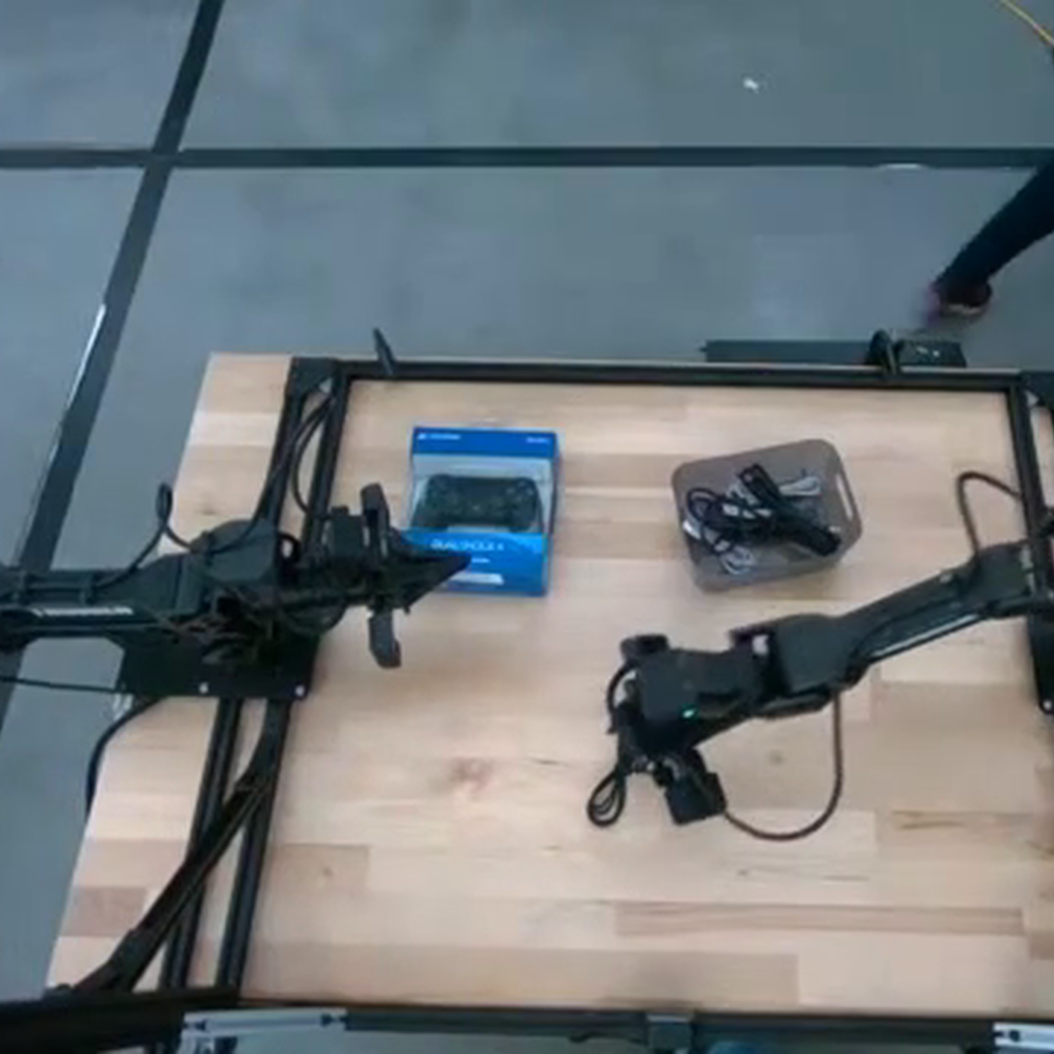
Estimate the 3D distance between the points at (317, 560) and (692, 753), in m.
0.399
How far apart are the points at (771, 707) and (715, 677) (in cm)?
5.7
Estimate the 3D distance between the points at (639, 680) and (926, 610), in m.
0.306
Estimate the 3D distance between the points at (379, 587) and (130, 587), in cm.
22.8
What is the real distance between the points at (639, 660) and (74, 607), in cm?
52.5
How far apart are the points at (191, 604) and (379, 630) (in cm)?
17.6
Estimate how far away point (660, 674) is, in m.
0.786
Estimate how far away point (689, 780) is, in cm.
86.4
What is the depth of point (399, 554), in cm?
90.2
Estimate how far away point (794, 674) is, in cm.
77.8
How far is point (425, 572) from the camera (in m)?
0.894
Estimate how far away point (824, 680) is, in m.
0.763
